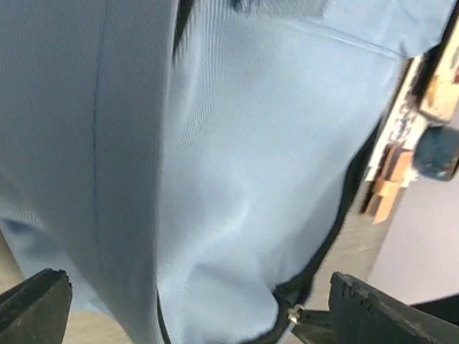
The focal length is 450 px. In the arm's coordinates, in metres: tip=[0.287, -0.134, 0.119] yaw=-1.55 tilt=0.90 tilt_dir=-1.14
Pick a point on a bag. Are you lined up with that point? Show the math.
Bag: at (134, 96)
Spot straight below the gripper: (25, 180)
Error right in the image ≈ -0.020 m (measured parallel to the ground, though from here the point appears right of the landing spot)
Error up in the image ≈ 0.063 m
Image right, in the arm's axes = (cos(yaw), sin(yaw)) = (cos(-1.55), sin(-1.55)) = (0.021, -1.000)
Image up, in the arm's axes = (-sin(yaw), cos(yaw)) = (1.000, 0.021)
Move = error right · image right + error up · image up = -0.020 · (0.021, -1.000) + 0.063 · (1.000, 0.021) = (0.063, 0.021) m
Goal = tip + move = (0.287, -0.134) + (0.063, 0.021) = (0.350, -0.113) m
Length of the move = √(0.063² + 0.021²) = 0.066 m
Lined up (within 0.02 m)? 0.066 ≥ 0.02, so no
